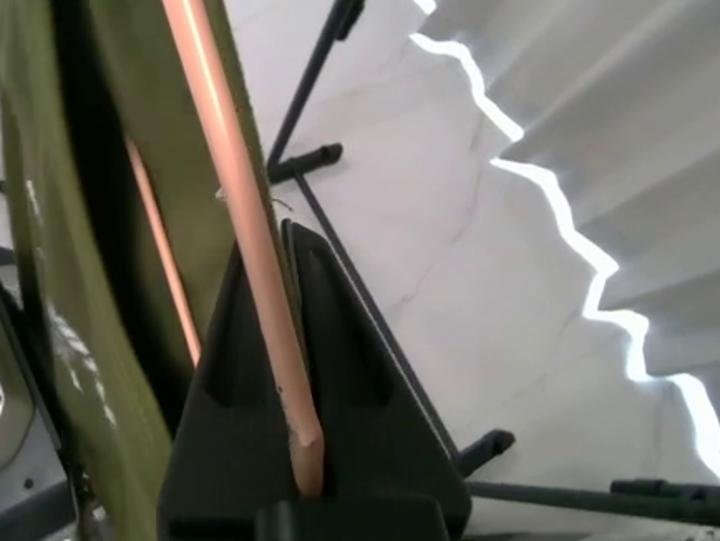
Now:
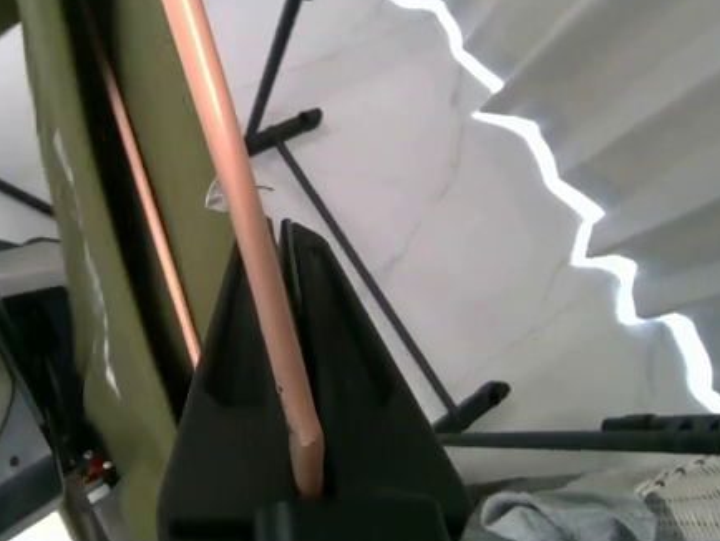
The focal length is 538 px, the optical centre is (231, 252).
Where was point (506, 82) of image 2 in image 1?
[527, 131]
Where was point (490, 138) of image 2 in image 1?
[507, 185]
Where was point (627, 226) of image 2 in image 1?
[640, 283]
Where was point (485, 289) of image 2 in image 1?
[494, 335]
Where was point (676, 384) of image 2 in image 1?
[683, 446]
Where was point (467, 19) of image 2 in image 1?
[490, 67]
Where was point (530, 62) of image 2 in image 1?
[551, 114]
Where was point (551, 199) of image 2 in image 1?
[566, 250]
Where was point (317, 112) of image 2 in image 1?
[338, 146]
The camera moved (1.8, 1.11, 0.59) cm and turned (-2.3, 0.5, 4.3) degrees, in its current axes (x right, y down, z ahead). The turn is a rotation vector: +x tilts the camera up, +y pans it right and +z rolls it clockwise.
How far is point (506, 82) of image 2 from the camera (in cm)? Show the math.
In image 1: (527, 131)
Lens distortion: small
Corrected for the turn = (527, 131) rotated by (2.3, -0.5, -4.3) degrees = (513, 87)
Disparity in x = 513 - 506 = 7 px, too small to triangulate
Depth ≈ 126.1 cm
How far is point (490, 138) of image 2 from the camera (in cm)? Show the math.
In image 1: (507, 185)
Lens distortion: small
Corrected for the turn = (507, 185) rotated by (2.3, -0.5, -4.3) degrees = (496, 143)
Disparity in x = 496 - 490 = 6 px, too small to triangulate
Depth ≈ 130.7 cm
